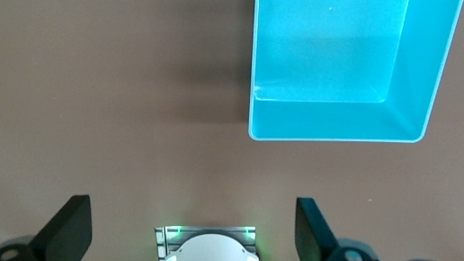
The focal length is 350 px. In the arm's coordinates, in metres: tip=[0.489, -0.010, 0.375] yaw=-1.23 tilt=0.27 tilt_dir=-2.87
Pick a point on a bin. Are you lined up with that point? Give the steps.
Bin: at (456, 15)
Spot straight below the gripper: (214, 24)
Offset right in the image ≈ 0.286 m
Offset up in the image ≈ 0.034 m
Image right, in the arm's axes = (cos(yaw), sin(yaw)) = (cos(-1.23), sin(-1.23)) = (0.334, -0.942)
Image up, in the arm's axes = (-sin(yaw), cos(yaw)) = (0.942, 0.334)
Move = offset right × image right + offset up × image up = 0.286 × (0.334, -0.942) + 0.034 × (0.942, 0.334) = (0.128, -0.258) m
Target = tip + move = (0.489, -0.010) + (0.128, -0.258) = (0.617, -0.268) m
Distance to move = √(0.128² + (-0.258)²) = 0.288 m
Lined up (within 0.02 m)? 0.288 ≥ 0.02, so no
